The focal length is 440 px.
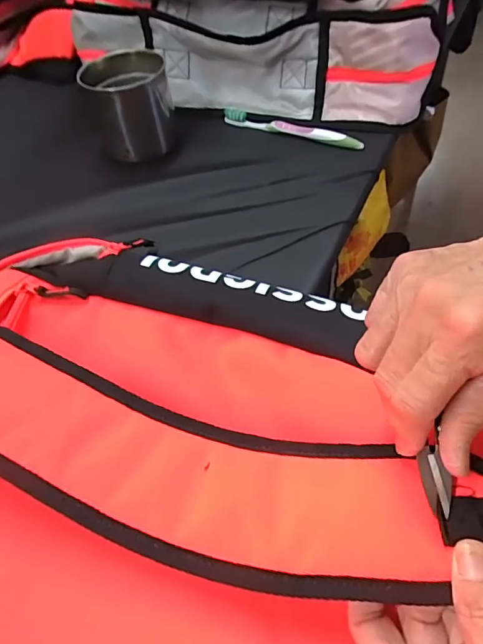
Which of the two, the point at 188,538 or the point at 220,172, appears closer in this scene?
the point at 188,538

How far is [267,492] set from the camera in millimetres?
249

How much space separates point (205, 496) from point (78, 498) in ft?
0.233

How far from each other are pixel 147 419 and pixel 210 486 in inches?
2.26

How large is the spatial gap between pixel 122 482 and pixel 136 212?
1.033ft

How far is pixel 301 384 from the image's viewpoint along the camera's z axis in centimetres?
31.5

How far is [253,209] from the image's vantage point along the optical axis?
471mm

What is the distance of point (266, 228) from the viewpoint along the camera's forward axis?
0.452 m

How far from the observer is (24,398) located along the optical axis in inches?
10.80

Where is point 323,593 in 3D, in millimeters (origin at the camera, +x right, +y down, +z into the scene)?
(41, 134, 219)

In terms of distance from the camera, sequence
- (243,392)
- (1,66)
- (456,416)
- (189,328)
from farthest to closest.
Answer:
(1,66) > (189,328) > (243,392) > (456,416)

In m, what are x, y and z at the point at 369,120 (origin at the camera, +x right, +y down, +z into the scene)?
(0.158, -0.248, 0.546)

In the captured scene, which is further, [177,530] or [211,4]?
[211,4]

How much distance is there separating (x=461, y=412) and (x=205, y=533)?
146 mm

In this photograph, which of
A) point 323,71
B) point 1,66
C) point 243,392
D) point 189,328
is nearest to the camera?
point 243,392

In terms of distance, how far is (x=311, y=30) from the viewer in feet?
1.728

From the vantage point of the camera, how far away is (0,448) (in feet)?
0.842

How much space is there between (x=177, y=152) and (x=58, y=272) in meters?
0.249

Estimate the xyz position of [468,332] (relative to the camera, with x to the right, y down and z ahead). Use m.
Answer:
(0.095, 0.004, 0.186)

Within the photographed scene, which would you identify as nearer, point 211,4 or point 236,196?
point 236,196

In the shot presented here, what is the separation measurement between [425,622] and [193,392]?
19.1cm

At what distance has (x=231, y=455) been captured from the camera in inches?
10.34

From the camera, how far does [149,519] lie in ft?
0.799
